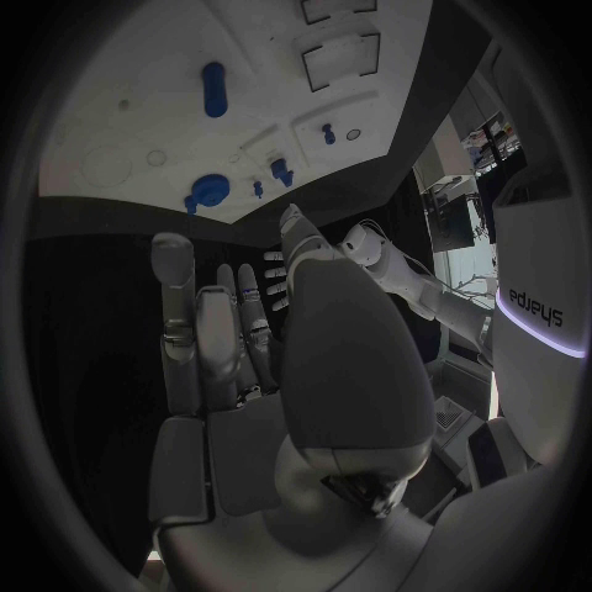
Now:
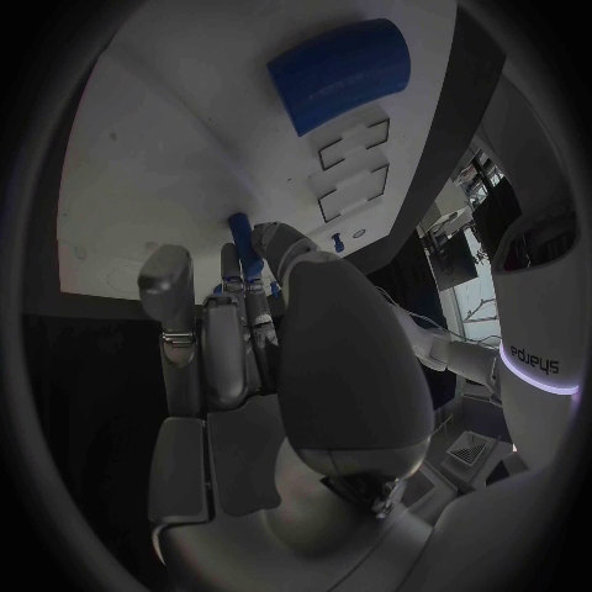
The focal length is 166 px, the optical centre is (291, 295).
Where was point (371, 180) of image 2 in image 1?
[362, 50]
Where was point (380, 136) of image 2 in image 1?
[369, 3]
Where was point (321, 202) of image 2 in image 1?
[305, 60]
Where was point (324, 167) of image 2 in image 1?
[308, 21]
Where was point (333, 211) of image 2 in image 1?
[321, 80]
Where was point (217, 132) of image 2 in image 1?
out of view
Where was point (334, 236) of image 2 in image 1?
[325, 127]
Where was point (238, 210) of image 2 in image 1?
[215, 59]
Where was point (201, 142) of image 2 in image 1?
out of view
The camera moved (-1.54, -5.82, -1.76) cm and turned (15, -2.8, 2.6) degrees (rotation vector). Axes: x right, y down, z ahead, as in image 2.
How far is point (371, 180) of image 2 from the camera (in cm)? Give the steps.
In image 1: (362, 50)
Lens distortion: too large to triangulate
Depth by eye ≈ 12.4 cm
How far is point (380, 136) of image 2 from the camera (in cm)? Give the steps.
In image 1: (369, 3)
Lens distortion: too large to triangulate
Depth by eye ≈ 9.0 cm
